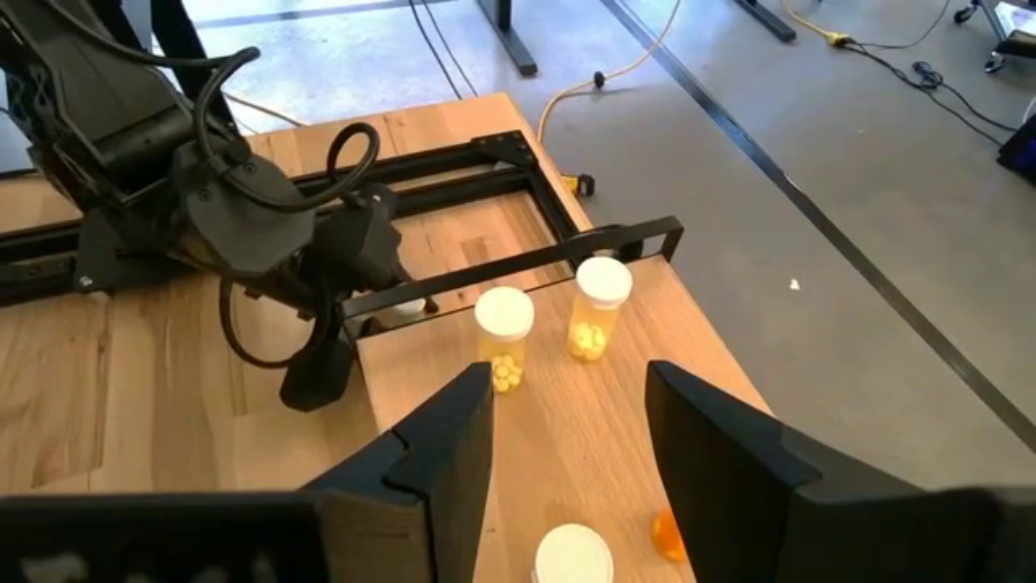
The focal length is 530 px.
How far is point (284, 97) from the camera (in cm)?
203.0
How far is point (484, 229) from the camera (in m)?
0.542
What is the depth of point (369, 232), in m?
0.345
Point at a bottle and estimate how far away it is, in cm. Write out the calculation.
Pixel: (602, 274)
Opposite edges: (573, 306), (618, 313)
Size in the image = √((618 - 573)² + (313 - 306)²) = 46 px
True size ≈ 2.2 cm
Distance = focal length · true size / size in the image = 530 · 2.2 / 46 = 25.3 cm
